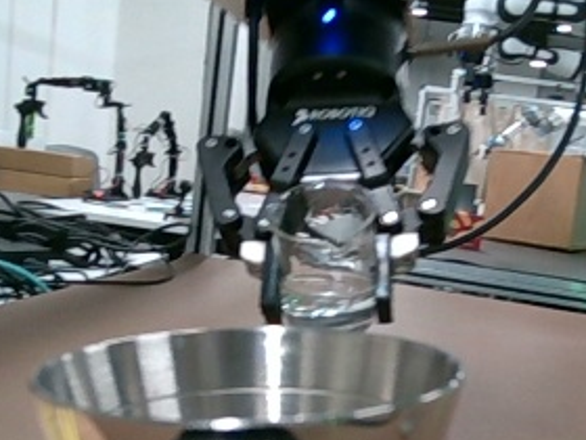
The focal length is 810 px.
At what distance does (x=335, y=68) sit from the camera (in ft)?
1.26

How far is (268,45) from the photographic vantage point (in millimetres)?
413

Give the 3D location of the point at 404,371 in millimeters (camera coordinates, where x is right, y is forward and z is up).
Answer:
(16, 116, -22)

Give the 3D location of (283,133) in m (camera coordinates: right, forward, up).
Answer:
(-0.004, 0.392, 0.040)

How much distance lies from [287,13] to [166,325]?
0.50m

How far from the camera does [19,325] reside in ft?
2.48

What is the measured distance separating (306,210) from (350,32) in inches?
3.35

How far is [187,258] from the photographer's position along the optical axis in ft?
4.36

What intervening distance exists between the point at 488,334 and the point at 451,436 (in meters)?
0.48

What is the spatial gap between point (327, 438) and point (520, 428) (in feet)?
1.91

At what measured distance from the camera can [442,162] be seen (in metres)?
0.38

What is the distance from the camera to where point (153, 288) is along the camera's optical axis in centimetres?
106.6

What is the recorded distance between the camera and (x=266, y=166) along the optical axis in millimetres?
393

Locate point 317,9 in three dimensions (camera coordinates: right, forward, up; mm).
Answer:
(12, 386, 95)

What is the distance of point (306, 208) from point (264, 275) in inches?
1.43

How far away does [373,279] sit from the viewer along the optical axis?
0.36 meters

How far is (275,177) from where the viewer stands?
1.224 feet

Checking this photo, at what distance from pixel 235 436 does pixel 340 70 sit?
327 millimetres
